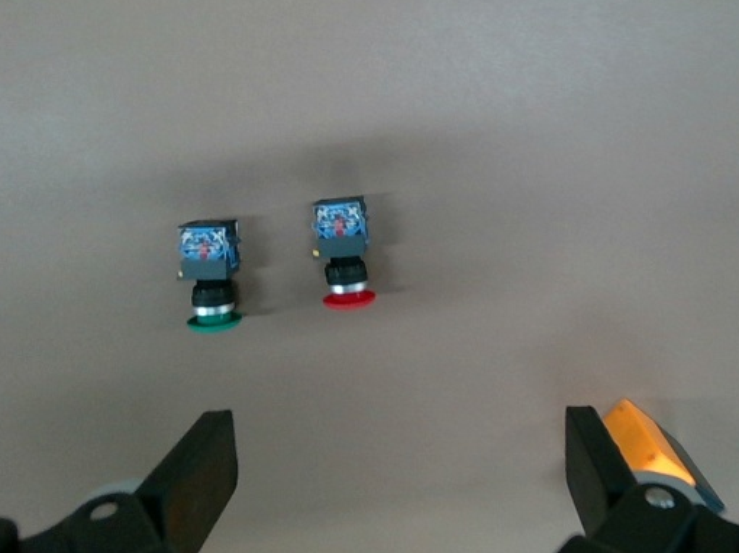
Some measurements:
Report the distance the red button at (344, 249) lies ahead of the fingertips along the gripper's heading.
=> About 24.2cm
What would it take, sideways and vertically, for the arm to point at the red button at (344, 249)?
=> 5.4cm left, then 0.6cm up
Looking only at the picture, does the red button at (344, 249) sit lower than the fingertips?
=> No
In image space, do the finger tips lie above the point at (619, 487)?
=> Yes
